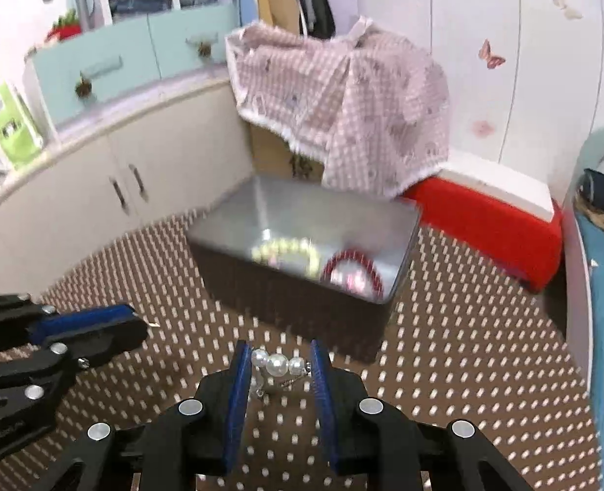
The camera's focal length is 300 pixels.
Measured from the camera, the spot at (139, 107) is 734 millimetres away.
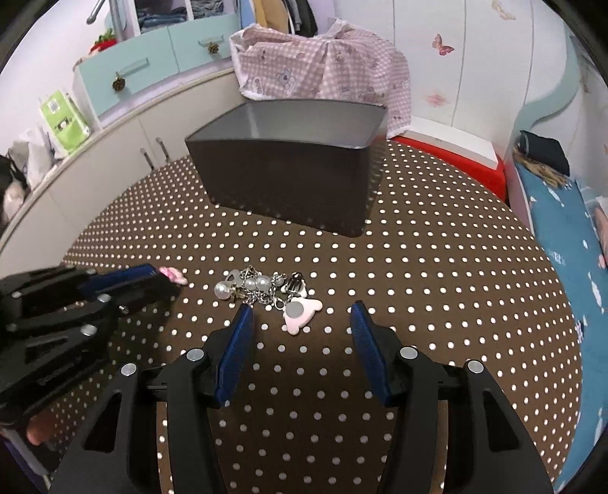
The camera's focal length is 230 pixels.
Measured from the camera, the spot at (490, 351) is 97 millimetres away.
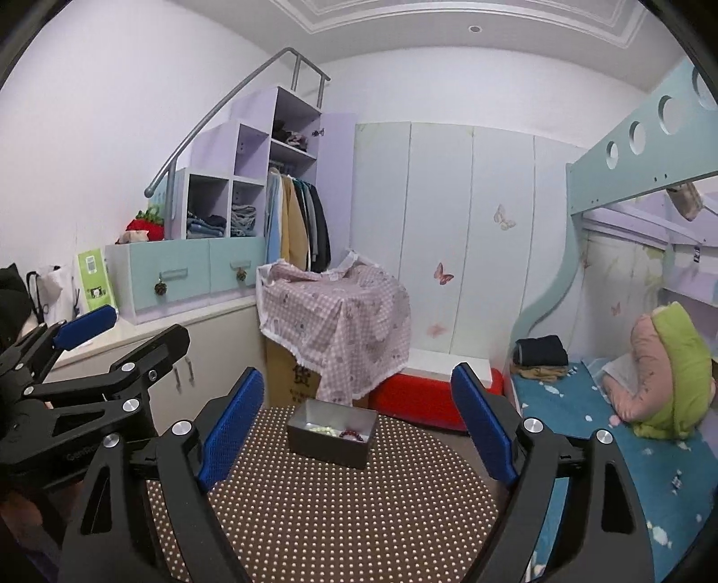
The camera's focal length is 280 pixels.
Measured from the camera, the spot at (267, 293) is 1248 millimetres away.
